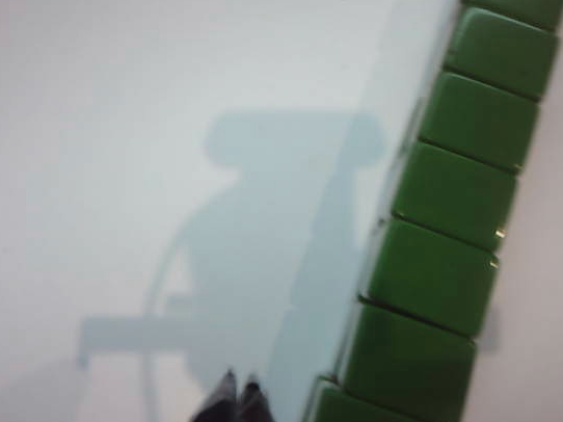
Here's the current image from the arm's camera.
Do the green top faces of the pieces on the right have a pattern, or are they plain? plain
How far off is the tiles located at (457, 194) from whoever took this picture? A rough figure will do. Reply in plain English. Somewhere near 19 cm.
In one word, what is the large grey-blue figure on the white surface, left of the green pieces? shadow
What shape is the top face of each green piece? rectangular with rounded corners
